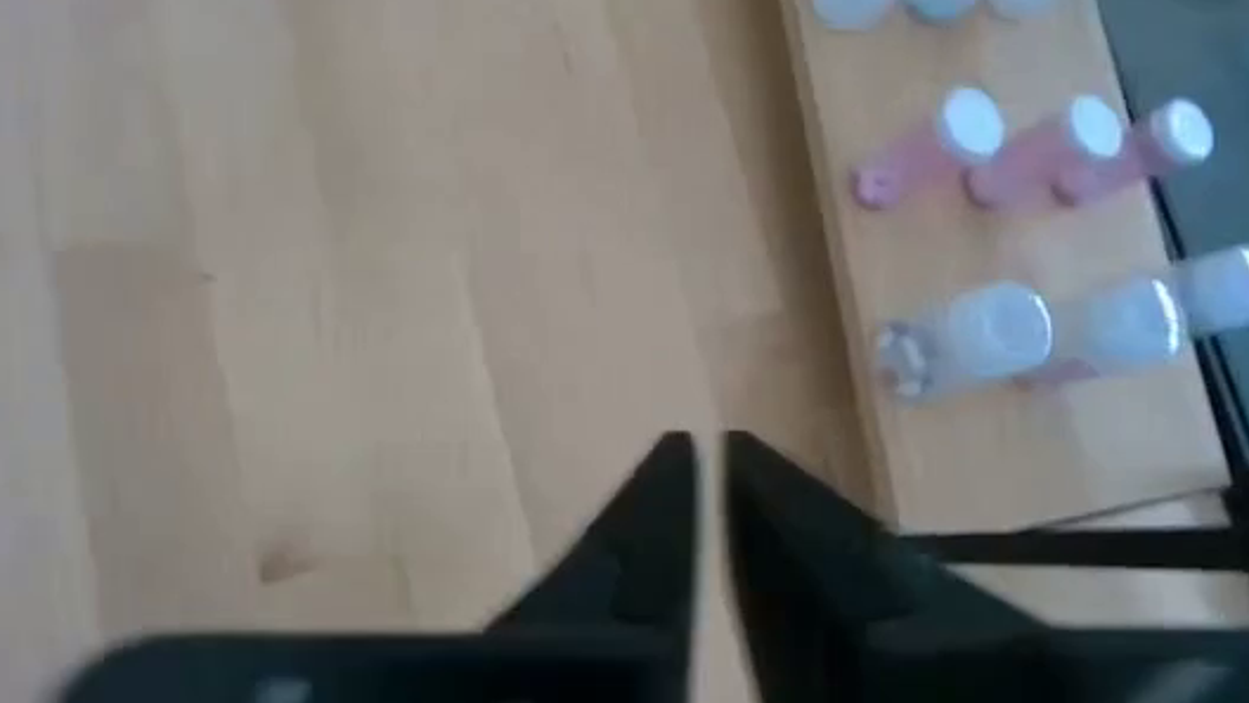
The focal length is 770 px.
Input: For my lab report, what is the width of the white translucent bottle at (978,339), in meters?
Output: 0.03
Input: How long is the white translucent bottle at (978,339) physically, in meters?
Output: 0.07
